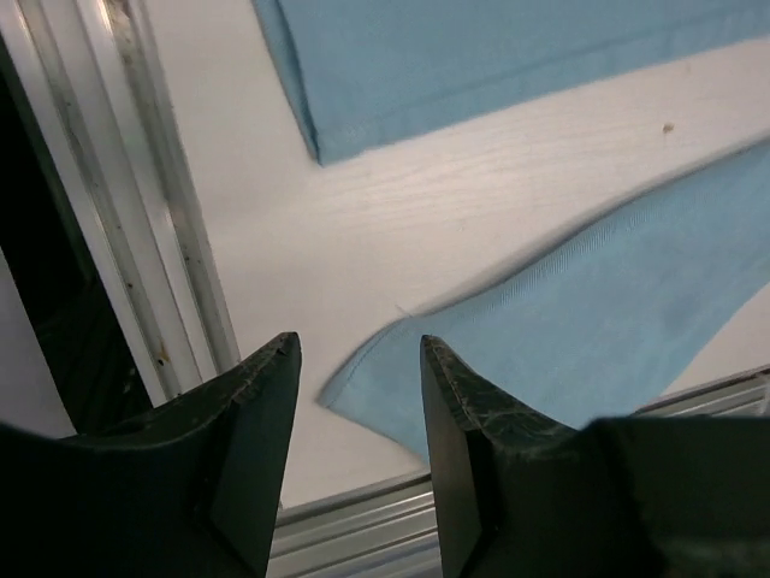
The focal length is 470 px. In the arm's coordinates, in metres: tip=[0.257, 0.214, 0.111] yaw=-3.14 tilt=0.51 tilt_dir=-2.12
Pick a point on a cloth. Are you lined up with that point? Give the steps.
Cloth: pixel (586, 334)
Spot straight below the gripper: (310, 245)
Error right in the image ≈ 0.179 m
Error up in the image ≈ -0.079 m
Image right, in the arm's axes = (cos(yaw), sin(yaw)) = (cos(-3.14), sin(-3.14)) = (-1.000, -0.002)
Image up, in the arm's axes = (-sin(yaw), cos(yaw)) = (0.002, -1.000)
Move = error right × image right + error up × image up = 0.179 × (-1.000, -0.002) + (-0.079) × (0.002, -1.000) = (-0.179, 0.079) m
Target = tip + move = (0.257, 0.214) + (-0.179, 0.079) = (0.078, 0.293) m
Distance to move = √((-0.179)² + 0.079²) = 0.196 m
Lined up (within 0.02 m)? 0.196 ≥ 0.02, so no
